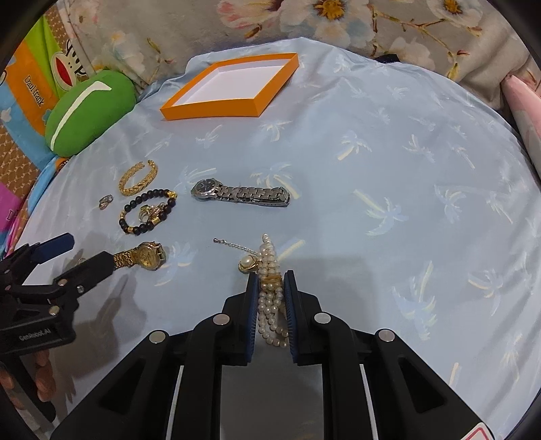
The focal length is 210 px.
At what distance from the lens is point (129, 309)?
129mm

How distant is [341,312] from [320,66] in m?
0.405

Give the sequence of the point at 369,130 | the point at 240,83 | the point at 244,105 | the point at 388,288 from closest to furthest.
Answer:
1. the point at 388,288
2. the point at 369,130
3. the point at 244,105
4. the point at 240,83

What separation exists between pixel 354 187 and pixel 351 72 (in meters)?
0.306

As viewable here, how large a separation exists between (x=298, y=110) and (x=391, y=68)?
26.3 cm

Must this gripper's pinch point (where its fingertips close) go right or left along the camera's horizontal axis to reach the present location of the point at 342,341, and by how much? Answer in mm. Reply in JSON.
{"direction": "right", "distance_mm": 24}

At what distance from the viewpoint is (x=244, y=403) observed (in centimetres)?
8.8

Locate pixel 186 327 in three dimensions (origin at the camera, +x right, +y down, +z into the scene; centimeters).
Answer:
(-5.6, 6.5, 11.9)

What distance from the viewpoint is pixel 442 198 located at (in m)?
0.147

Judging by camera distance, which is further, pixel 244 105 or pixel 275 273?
pixel 244 105

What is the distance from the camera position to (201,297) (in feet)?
0.427

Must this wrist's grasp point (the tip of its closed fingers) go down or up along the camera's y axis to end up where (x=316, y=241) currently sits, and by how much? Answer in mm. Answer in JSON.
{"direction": "up", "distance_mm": 27}

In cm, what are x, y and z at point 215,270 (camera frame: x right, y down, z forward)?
(-3.9, 3.0, 14.1)

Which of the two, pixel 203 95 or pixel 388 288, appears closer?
pixel 388 288

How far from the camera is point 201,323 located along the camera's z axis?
7.4 cm

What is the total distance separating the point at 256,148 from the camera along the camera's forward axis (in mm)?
217

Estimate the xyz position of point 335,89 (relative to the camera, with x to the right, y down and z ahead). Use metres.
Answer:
(0.099, -0.215, 0.266)

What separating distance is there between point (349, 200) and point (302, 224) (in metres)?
0.045

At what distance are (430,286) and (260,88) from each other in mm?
384

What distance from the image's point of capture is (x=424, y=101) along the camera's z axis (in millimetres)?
249

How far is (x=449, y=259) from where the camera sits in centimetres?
11.6

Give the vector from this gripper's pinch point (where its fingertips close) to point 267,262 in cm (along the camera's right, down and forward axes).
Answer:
(-0.4, -1.5, 0.3)

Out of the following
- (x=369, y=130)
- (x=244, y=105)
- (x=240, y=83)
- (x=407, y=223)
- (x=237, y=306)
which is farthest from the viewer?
(x=240, y=83)

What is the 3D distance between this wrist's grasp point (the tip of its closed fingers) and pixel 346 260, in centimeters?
5.1

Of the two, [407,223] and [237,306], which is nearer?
[237,306]

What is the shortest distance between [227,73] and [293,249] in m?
0.465

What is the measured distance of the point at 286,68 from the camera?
291mm
